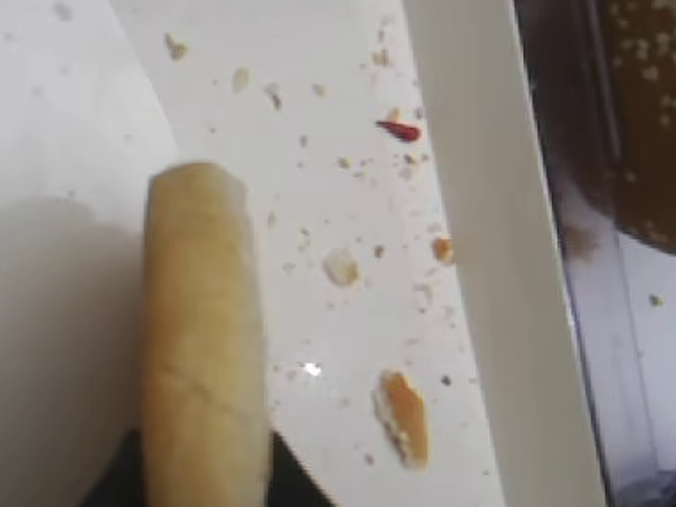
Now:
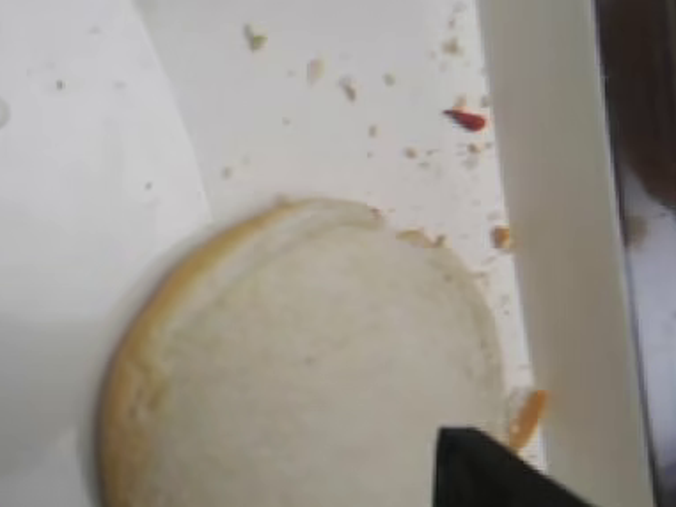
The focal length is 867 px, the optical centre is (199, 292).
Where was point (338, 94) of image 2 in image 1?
[265, 103]
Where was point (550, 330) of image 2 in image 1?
[495, 343]
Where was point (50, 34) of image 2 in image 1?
out of view
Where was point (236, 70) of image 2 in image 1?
[159, 78]
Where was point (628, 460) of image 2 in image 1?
[579, 474]
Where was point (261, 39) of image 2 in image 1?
[182, 49]
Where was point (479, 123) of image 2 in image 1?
[414, 134]
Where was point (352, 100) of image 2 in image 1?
[278, 108]
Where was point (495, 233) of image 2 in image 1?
[436, 244]
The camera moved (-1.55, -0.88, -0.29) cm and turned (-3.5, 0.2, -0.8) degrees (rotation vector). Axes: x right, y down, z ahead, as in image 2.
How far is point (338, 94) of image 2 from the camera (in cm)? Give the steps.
Same point in image 1: (265, 103)
Lens distortion: small
With the camera's turn undone = (265, 103) rotated by (3.5, -0.2, 0.8) degrees = (266, 48)
Shift in x = 266 − 338 = -72 px
Pixels from centre = 266 − 199 = 67 px
Depth = (focal length × move right − pixels from centre × move ahead) / shift = (867 × (-1.55) − 67 × (-0.29)) / (-72) = (-1343.85 − (-19.43)) / (-72) = -1324.42 / (-72) = 18.4 cm
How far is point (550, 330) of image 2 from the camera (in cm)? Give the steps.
Same point in image 1: (495, 343)
Lens distortion: small
With the camera's turn undone = (495, 343) rotated by (3.5, -0.2, 0.8) degrees = (491, 294)
Shift in x = 491 − 550 = -59 px
Pixels from centre = 491 − 199 = 292 px
Depth = (focal length × move right − pixels from centre × move ahead) / shift = (867 × (-1.55) − 292 × (-0.29)) / (-59) = (-1343.85 − (-84.68)) / (-59) = -1259.17 / (-59) = 21.3 cm
